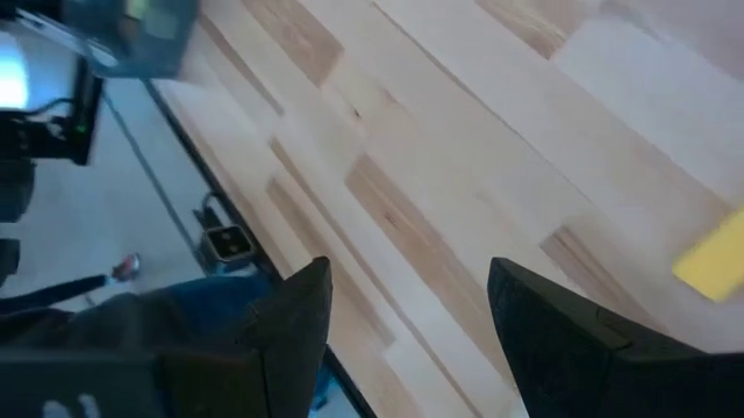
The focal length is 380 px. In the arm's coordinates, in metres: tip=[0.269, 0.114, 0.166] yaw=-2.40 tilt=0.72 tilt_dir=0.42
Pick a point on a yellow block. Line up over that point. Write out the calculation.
Yellow block: pixel (709, 267)
Spot straight below the gripper: (564, 210)
Error right in the picture: about 0.072 m
Error up in the picture: about -0.022 m
Picture right, in the arm's axes = (cos(yaw), sin(yaw)) = (cos(-2.40), sin(-2.40)) = (-0.737, -0.675)
Picture up, in the arm's axes = (-sin(yaw), cos(yaw)) = (0.675, -0.737)
Move = error right * picture right + error up * picture up = 0.072 * (-0.737, -0.675) + (-0.022) * (0.675, -0.737) = (-0.068, -0.032) m
Goal = tip + move = (0.269, 0.114) + (-0.068, -0.032) = (0.201, 0.082) m
Length of the move = sqrt((-0.068)^2 + (-0.032)^2) = 0.075 m
Lined up already (within 0.02 m)? 0.075 >= 0.02, so no
